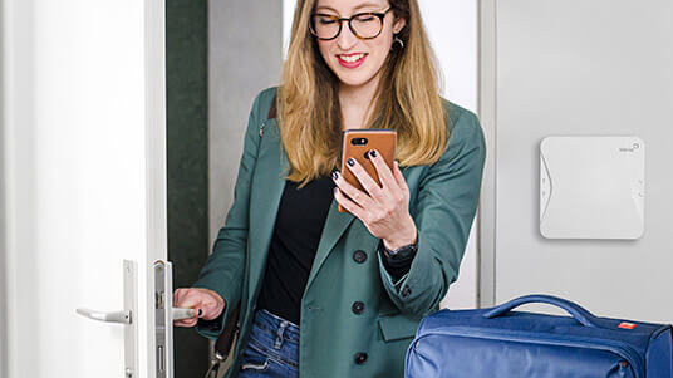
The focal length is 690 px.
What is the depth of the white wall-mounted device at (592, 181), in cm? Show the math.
Edges: (539, 187), (645, 187)
True span ≈ 22.4 cm
Apparent span = 645 - 539 = 106 px
Depth = focal length * true span / apparent span = 690 * 22.4 / 106 = 145.8 cm
